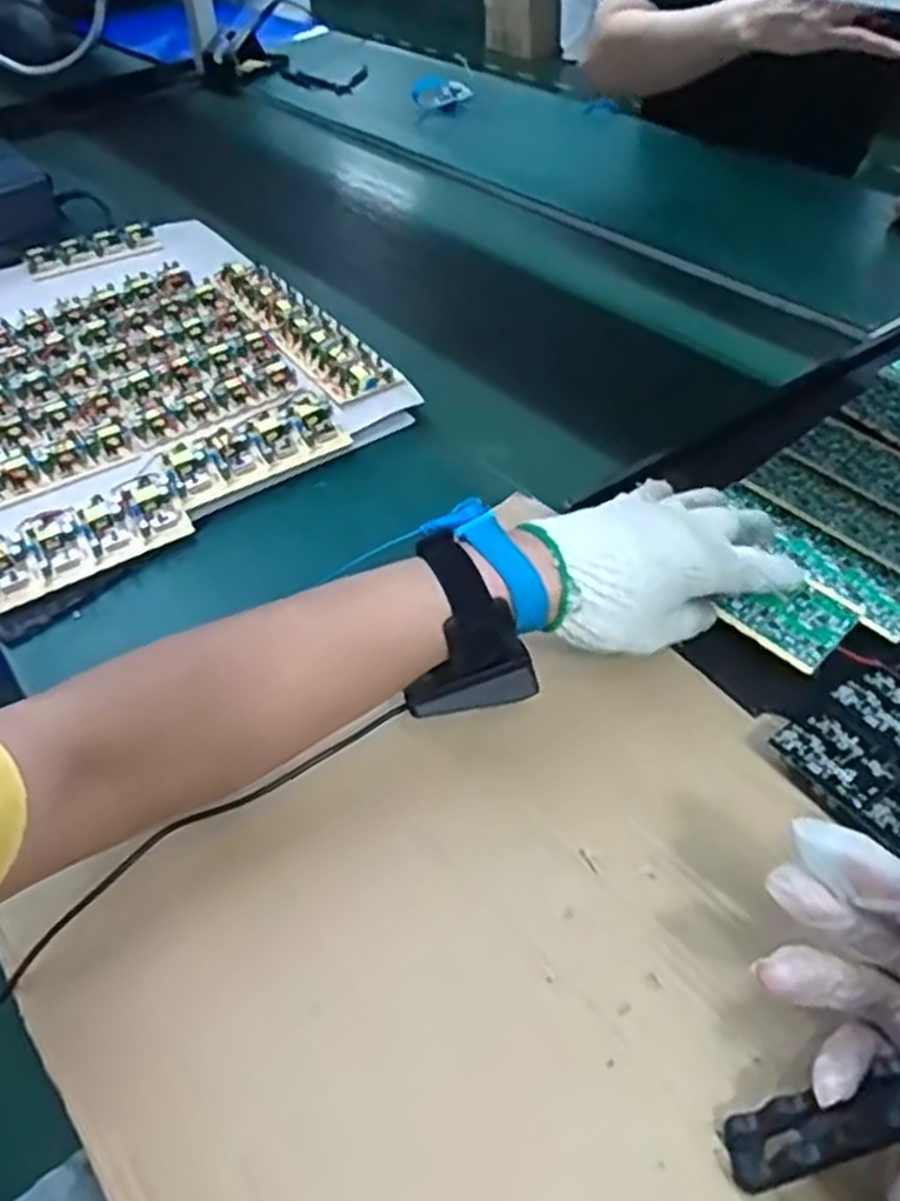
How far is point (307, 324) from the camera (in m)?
0.802
